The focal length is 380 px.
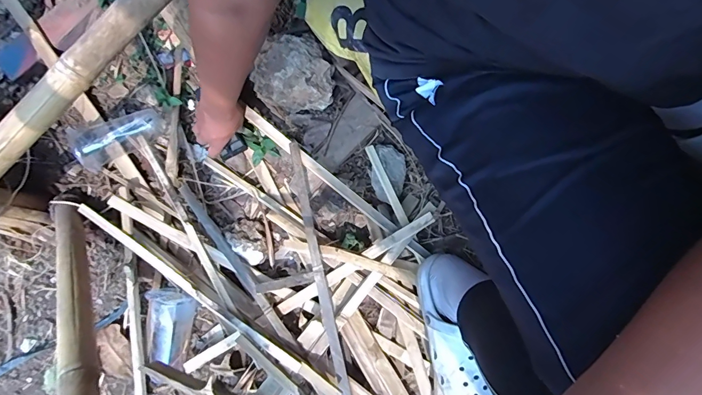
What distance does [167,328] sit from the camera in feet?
2.18

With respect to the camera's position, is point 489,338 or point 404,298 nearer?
point 489,338

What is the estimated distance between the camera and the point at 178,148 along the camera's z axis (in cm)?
76.7

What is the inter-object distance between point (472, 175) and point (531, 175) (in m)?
0.05

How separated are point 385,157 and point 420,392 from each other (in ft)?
1.38

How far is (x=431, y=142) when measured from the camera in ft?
1.24

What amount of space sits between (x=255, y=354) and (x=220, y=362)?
3.75 inches

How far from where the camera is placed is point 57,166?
30.77 inches

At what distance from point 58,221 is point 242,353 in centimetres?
41.5

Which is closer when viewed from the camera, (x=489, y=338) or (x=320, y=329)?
(x=489, y=338)

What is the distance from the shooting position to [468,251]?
2.386 ft

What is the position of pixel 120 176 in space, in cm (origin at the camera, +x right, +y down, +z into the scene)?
(-47.2, -4.3, 77.5)

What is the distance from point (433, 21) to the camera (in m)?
0.33

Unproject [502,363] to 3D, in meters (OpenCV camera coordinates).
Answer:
(0.179, 0.197, 0.455)

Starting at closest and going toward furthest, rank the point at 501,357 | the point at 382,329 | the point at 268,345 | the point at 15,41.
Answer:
the point at 501,357 < the point at 268,345 < the point at 382,329 < the point at 15,41

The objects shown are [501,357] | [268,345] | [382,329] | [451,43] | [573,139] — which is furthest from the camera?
[382,329]

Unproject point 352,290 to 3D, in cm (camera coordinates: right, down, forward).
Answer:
(0.2, 16.9, 69.9)

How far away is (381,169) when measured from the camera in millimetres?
735

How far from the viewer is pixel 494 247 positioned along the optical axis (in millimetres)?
307

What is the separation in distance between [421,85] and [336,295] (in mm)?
440

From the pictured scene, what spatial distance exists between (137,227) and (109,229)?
4.8cm

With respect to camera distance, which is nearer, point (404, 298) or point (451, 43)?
point (451, 43)

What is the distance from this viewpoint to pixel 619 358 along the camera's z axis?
7.71 inches
